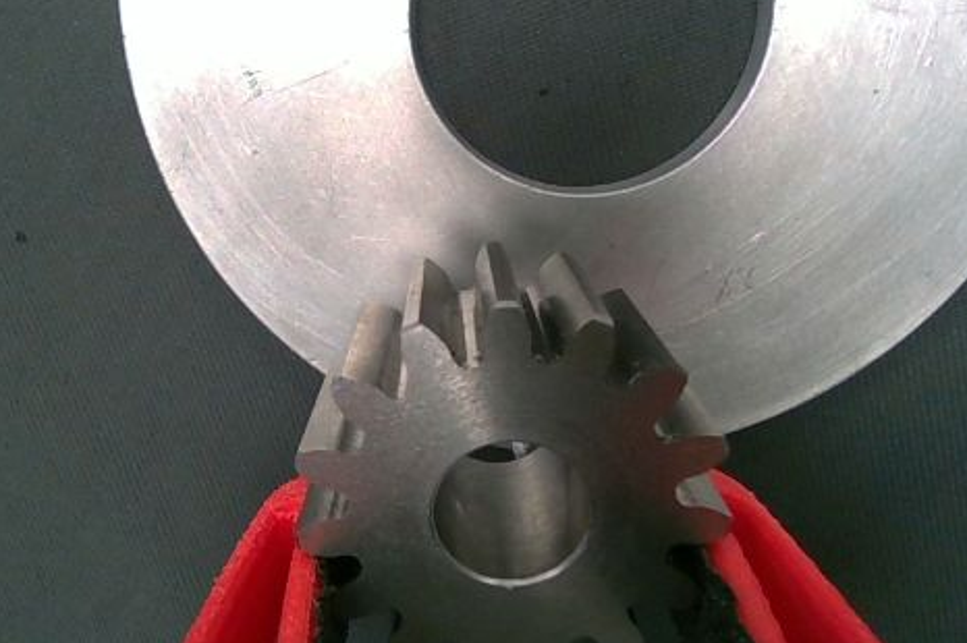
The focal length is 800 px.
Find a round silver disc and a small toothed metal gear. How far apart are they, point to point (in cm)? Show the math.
Round silver disc: at (891, 123), depth ~ 11.7 cm
Small toothed metal gear: at (503, 469), depth ~ 9.2 cm
Difference across the image ~ 7.5 cm
Depth difference = 11.7 - 9.2 = 2.5 cm
Distance = sqrt(difference across the image**2 + depth difference**2) = sqrt(7.5**2 + 2.5**2) = 7.9 cm
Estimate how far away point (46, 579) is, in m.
0.159
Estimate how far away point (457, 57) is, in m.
0.125
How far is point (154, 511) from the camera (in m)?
0.152
